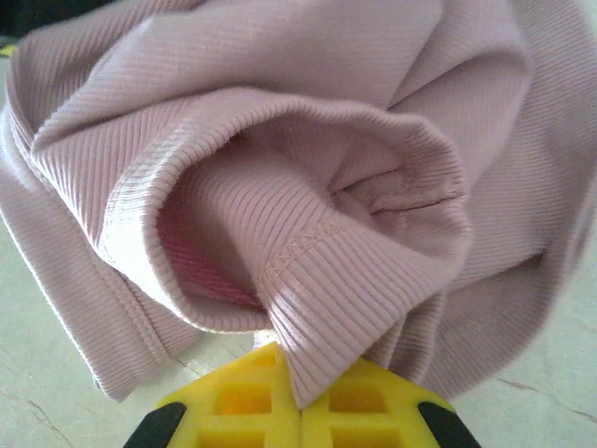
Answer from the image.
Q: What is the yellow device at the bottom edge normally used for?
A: Gripping and picking things up
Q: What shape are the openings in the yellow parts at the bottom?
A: They are roughly rectangular.
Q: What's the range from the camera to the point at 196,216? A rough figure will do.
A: About 0.08 m.
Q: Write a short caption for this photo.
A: Yellow gripper at a crumpled pink ribbed fabric item
